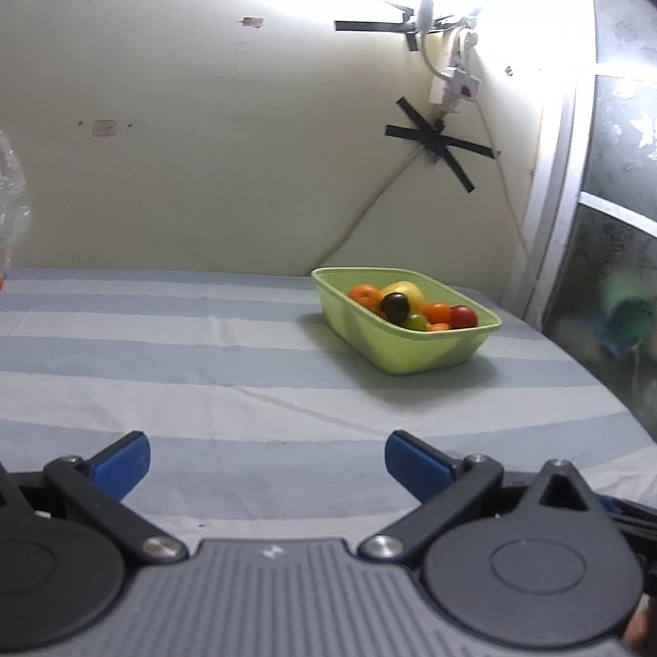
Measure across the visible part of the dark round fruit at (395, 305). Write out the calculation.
Physical span: about 2.8 cm
Edges: (388, 294), (405, 319)
Span in pixels = sqrt((405 - 388)^2 + (319 - 294)^2) = 30 px
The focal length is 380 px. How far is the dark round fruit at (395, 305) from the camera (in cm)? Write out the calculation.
Depth = focal length * physical span / span in pixels = 380 * 2.8 / 30 = 35.5 cm
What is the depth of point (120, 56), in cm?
37.3
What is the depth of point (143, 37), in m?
0.364
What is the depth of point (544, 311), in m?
0.593
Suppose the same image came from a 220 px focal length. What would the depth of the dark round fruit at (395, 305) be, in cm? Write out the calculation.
Depth = focal length * physical span / span in pixels = 220 * 2.8 / 30 = 20.5 cm
